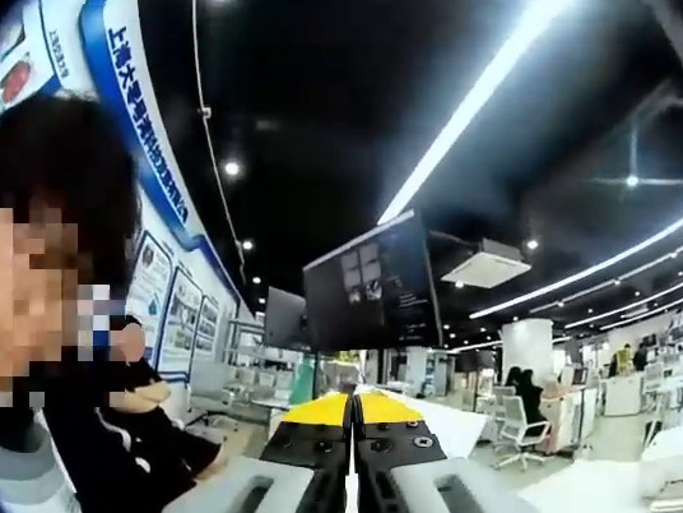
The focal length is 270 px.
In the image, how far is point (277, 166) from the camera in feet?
8.31

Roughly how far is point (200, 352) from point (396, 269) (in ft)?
11.75

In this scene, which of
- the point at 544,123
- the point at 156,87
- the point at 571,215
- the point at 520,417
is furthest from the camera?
the point at 571,215

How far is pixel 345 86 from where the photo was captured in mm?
1691

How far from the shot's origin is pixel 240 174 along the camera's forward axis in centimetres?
266.4

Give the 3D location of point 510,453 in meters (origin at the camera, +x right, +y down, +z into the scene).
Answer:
(2.199, 2.546, 2.259)

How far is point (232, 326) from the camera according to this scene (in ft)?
16.98

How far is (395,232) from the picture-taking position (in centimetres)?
73.0

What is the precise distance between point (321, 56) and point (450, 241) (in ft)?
8.52

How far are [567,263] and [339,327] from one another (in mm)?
4154

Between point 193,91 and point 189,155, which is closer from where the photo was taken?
point 193,91

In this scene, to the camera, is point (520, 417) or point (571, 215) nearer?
point (520, 417)

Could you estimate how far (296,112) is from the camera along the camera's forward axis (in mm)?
1948

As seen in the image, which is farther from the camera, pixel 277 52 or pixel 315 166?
pixel 315 166

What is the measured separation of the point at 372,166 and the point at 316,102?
826 millimetres

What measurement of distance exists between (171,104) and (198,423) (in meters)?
3.64

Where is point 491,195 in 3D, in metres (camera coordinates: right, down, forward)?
(1.541, -0.651, 2.426)

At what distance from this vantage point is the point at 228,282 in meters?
4.60

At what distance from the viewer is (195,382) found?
2902mm

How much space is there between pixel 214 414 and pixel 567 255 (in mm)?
5859

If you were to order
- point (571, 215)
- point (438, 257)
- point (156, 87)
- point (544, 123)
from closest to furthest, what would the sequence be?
point (156, 87) → point (544, 123) → point (571, 215) → point (438, 257)

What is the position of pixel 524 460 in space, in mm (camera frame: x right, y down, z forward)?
(2115, 2330, 1868)

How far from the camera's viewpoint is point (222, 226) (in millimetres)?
3497
